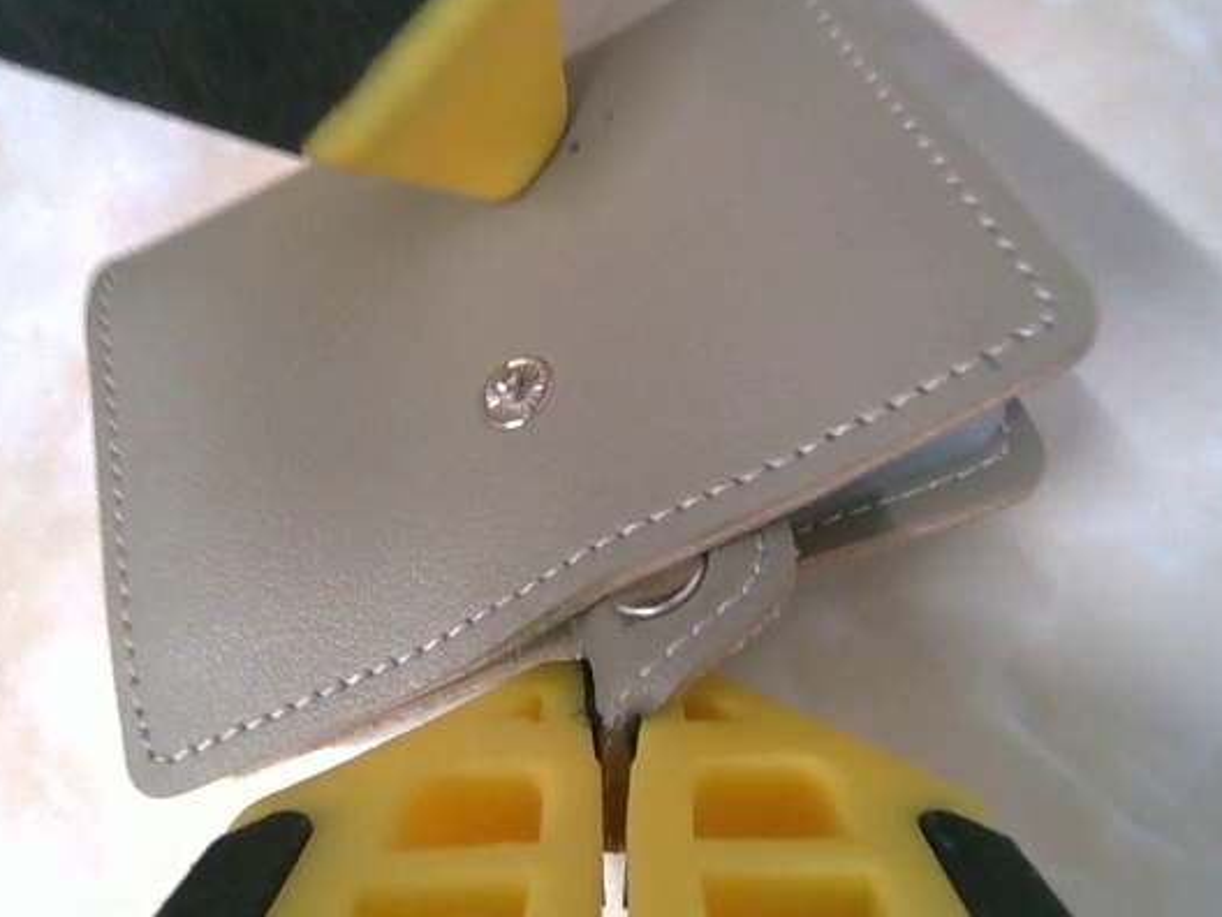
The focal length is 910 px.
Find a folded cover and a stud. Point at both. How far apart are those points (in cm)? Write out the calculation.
Folded cover: at (570, 339), depth ≈ 9.9 cm
Stud: at (517, 392), depth ≈ 9.8 cm
Difference in the image plane ≈ 0.8 cm
Depth difference = 9.9 − 9.8 = 0.1 cm
Straight-line distance = √(difference in the image plane² + depth difference²) = √(0.8² + 0.1²) = 0.8 cm
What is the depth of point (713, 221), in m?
0.098
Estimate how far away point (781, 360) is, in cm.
8.7
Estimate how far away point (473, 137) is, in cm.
10.0
